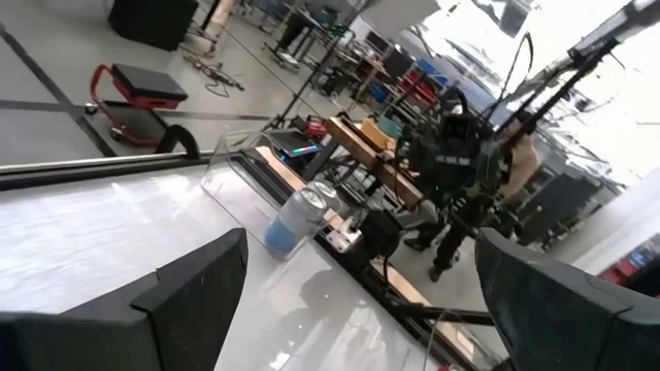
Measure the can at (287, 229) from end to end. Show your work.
Actual span ≈ 13.9 cm
Endpoints: (269, 248), (321, 196)
Span in the image = √((321 − 269)² + (248 − 196)²) = 74 px
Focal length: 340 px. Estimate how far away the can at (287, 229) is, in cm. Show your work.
Depth = focal length × actual span ÷ span in the image = 340 × 13.9 ÷ 74 = 63.9 cm
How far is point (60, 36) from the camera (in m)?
2.349
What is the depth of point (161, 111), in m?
2.381
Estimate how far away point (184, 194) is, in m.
0.593
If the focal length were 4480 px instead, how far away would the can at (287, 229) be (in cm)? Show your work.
Depth = focal length × actual span ÷ span in the image = 4480 × 13.9 ÷ 74 = 841.5 cm
